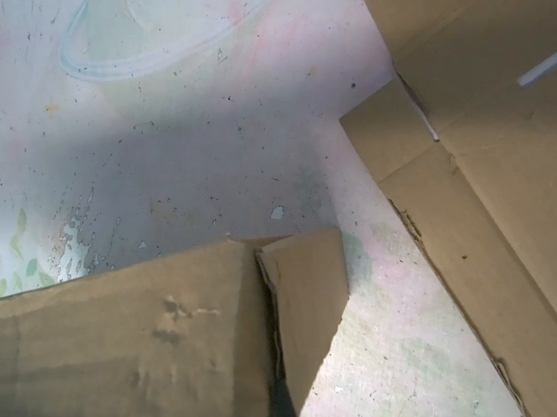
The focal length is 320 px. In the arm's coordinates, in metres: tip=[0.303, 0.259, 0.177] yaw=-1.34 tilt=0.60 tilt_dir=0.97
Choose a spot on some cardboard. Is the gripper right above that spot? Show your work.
Cardboard: pixel (135, 355)
Going straight down, the gripper lands at: (262, 398)
Error right in the picture: about -0.032 m
Error up in the picture: about 0.013 m
Picture right, in the arm's axes = (cos(yaw), sin(yaw)) = (cos(-1.34), sin(-1.34)) = (0.229, -0.973)
Picture up, in the arm's axes = (-sin(yaw), cos(yaw)) = (0.973, 0.229)
Move = error right * picture right + error up * picture up = -0.032 * (0.229, -0.973) + 0.013 * (0.973, 0.229) = (0.005, 0.034) m
New position = tip + move = (0.303, 0.259) + (0.005, 0.034) = (0.308, 0.293) m
Distance to move = sqrt(0.005^2 + 0.034^2) = 0.034 m
Lined up (within 0.02 m)? 0.034 >= 0.02, so no
